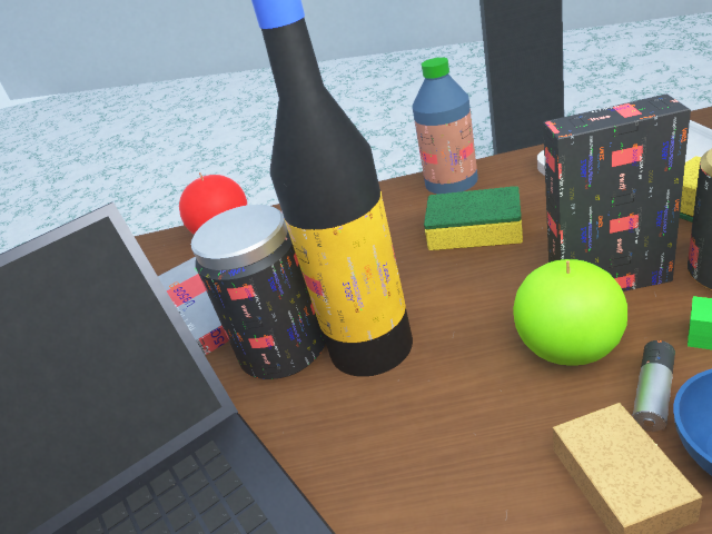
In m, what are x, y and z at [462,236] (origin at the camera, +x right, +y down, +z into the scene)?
(0.110, -0.032, 0.621)

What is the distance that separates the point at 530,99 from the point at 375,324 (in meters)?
1.914

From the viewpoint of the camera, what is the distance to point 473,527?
38.2 centimetres

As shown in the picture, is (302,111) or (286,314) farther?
(286,314)

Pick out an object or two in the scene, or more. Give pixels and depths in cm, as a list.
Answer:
- battery [654, 386]: 41.4 cm
- sponge [473, 218]: 61.1 cm
- bottle [444, 130]: 68.1 cm

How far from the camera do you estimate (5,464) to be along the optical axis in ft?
1.403

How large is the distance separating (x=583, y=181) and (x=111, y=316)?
38.0cm

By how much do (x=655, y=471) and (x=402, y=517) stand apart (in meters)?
0.160

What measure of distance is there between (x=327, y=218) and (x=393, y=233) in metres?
0.272

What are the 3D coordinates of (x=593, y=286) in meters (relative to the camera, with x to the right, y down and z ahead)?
(0.171, 0.014, 0.432)

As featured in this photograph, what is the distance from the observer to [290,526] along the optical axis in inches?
15.61

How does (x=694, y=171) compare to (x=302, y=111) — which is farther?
(x=694, y=171)

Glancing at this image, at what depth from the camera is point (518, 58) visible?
2085 millimetres

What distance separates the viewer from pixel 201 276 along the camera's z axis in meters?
0.477

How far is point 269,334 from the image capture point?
0.494 metres

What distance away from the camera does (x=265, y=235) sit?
46.4 cm

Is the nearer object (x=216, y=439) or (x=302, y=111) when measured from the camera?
(x=302, y=111)

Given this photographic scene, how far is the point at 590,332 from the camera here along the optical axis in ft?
1.397
